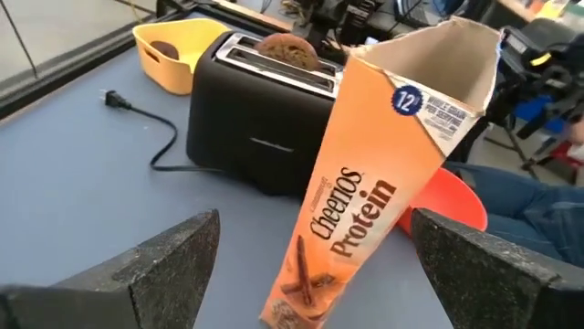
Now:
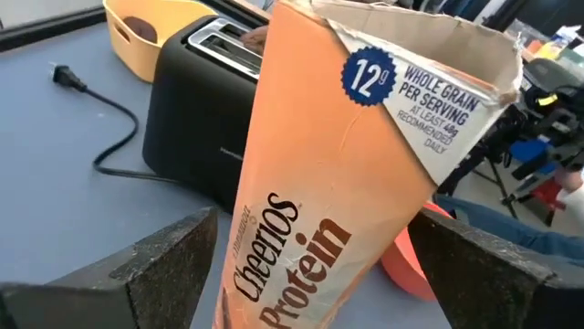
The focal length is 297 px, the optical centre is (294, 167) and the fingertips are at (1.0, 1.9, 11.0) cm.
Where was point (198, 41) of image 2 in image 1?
[224, 55]
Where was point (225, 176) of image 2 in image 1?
[259, 162]
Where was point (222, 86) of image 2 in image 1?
[249, 89]
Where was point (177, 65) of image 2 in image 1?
[211, 77]
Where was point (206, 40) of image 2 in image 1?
[229, 53]
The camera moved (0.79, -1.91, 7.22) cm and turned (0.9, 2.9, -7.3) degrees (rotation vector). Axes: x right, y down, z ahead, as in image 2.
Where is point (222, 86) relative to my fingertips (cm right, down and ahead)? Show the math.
In image 1: (249, 89)
Lens distortion: small
Without the rotation = (249, 89) rotated by (-0.9, -2.9, 7.3) degrees = (244, 87)
Shift in x = 244 - 222 = 22 px
Pixels from centre = 244 - 294 = -50 px
Depth = (focal length * move right - pixels from centre * move ahead) / shift = (297 * 0.79 - (-50) * 7.22) / 22 = (234.63 - (-361)) / 22 = 595.63 / 22 = 27.1 cm
Right of the camera = (x - centre x) * depth / focal length = (222 - 294) * 27.1 / 297 = -6.6 cm
Down from the camera = (y - centre y) * depth / focal length = (86 - 167) * 27.1 / 297 = -7.4 cm
From the fingertips = (right, down, depth) - fingertips = (-6.6, -7.4, 27.1) - (1.0, 1.9, 11.0) = (-7.6, -9.3, 16.1) cm
Between the fingers? no
